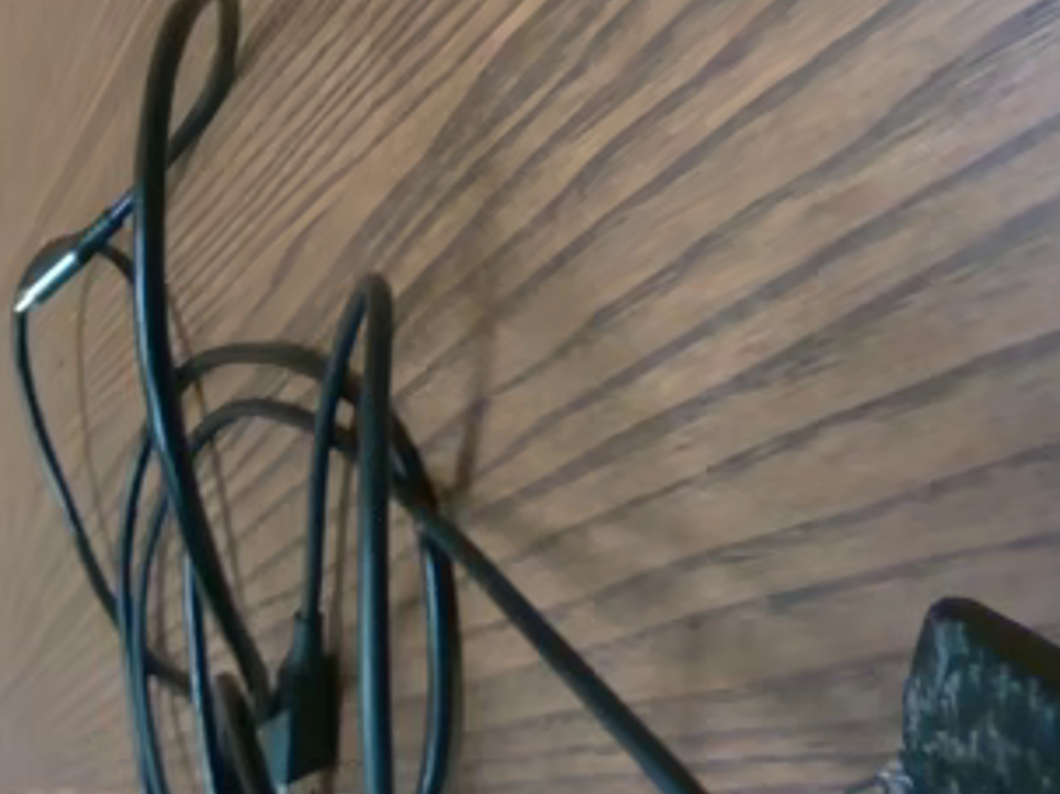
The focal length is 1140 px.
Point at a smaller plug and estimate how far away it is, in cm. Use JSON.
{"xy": [306, 711], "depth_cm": 24.9}
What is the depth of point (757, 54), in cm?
14.6
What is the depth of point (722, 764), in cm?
15.6
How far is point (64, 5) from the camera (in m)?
0.41
